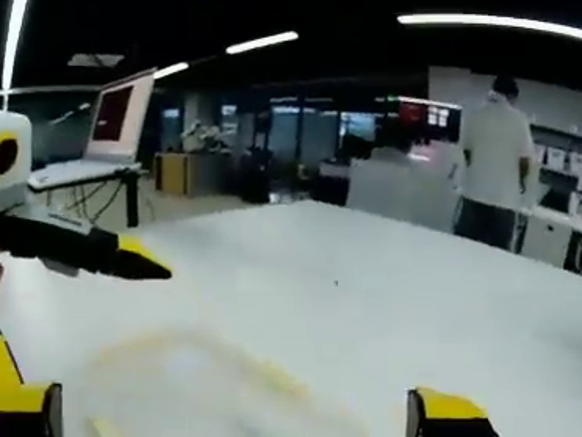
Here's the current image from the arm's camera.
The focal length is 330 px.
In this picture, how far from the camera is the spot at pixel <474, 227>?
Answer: About 215.2 cm
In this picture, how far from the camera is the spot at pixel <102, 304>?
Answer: About 37.1 cm
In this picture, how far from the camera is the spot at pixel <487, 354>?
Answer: About 33.9 cm
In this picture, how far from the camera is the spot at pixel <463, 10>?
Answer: About 283.9 cm
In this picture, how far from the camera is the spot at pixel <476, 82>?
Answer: About 432.2 cm
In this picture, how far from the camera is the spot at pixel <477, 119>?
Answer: About 213.0 cm
